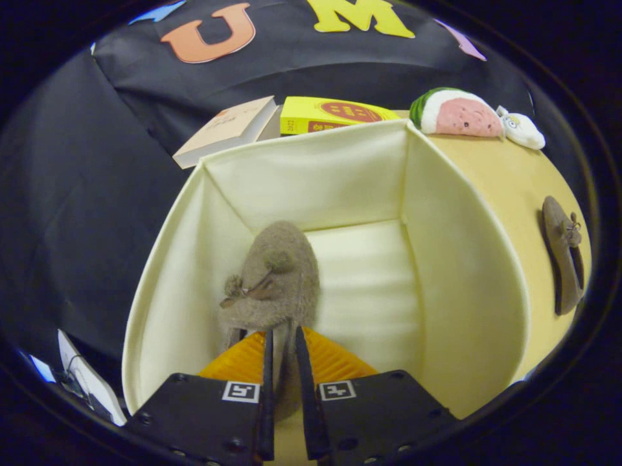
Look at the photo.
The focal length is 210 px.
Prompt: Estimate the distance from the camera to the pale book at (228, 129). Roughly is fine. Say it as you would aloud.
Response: Three hundred sixteen millimetres.

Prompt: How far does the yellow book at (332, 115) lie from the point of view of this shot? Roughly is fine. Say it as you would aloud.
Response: Three hundred twenty-two millimetres.

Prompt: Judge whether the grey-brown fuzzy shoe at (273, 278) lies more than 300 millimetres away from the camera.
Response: Nope.

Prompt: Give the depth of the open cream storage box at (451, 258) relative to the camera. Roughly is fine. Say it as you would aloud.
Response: One hundred seventeen millimetres.

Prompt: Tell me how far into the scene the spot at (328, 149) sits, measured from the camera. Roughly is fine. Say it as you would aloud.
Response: One hundred fifty-eight millimetres.

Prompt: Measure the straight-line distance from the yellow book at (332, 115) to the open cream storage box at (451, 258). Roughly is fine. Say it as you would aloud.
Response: Three hundred thirty-eight millimetres.

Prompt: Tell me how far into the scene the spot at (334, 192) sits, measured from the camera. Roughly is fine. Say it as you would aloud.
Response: One hundred ninety-eight millimetres.

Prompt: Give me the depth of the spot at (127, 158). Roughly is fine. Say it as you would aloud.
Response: Five hundred fourteen millimetres.

